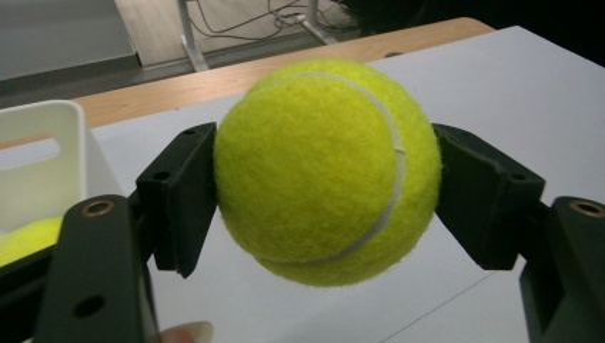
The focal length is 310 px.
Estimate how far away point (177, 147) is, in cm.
9.0
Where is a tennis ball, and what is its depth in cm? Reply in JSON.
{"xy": [328, 160], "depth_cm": 7.9}
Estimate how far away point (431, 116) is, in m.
0.368
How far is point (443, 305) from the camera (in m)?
0.222
